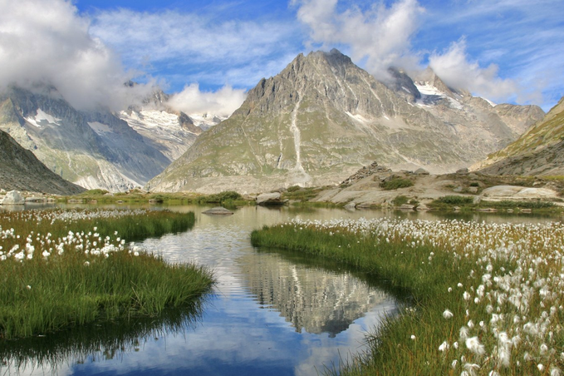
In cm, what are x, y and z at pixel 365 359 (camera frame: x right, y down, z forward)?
(199, 412, 1001)

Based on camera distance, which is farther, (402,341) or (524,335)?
(402,341)

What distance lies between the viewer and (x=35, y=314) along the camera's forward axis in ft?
37.0

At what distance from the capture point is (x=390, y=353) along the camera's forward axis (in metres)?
8.63

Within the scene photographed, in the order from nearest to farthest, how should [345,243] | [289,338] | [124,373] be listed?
[124,373], [289,338], [345,243]

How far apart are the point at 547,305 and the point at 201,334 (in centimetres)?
918

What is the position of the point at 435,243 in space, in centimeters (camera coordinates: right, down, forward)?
(798, 288, 2181)

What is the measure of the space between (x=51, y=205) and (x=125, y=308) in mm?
73933

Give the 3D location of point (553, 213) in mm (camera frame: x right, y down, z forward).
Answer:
(40226, 3780, 62684)

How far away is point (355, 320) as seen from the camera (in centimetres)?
1379

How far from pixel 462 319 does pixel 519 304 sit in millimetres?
1388

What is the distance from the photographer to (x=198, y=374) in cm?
949

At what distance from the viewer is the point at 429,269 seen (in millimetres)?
17863

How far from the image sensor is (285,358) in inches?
415

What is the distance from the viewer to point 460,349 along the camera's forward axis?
23.4 ft

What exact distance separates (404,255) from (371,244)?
11.2 ft

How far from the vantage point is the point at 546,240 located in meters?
20.8

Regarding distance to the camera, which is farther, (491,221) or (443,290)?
(491,221)

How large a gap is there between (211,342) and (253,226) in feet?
113

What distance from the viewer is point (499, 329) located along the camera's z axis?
315 inches

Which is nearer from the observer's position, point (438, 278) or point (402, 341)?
point (402, 341)

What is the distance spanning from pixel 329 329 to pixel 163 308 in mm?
5771

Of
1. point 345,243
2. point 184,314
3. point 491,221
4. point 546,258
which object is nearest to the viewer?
point 184,314
